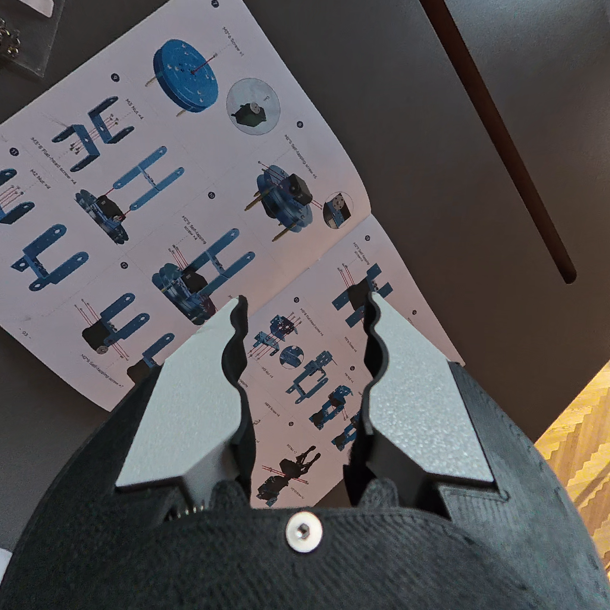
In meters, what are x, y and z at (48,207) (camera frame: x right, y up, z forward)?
(-0.182, 0.067, 0.220)

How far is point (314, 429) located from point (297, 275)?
0.16 meters

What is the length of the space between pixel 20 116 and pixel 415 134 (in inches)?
11.88

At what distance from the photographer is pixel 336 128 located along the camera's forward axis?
0.875 ft

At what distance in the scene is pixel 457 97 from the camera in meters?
0.29

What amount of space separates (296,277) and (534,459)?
0.741 ft

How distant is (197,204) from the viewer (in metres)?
0.24

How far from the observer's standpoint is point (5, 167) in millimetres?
212

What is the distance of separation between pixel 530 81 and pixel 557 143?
7.1 centimetres

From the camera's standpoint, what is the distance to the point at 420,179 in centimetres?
29.6

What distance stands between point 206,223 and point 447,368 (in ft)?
0.69

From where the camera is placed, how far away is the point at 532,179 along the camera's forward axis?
0.33 metres

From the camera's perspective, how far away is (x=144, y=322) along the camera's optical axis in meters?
0.24

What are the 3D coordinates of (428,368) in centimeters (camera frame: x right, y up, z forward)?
(3.7, -1.9, 8.9)

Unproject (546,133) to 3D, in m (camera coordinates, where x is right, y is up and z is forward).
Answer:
(0.254, 0.179, 0.326)

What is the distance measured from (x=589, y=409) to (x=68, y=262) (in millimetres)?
3244

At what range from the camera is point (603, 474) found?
8.033 feet

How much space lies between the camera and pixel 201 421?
73 mm
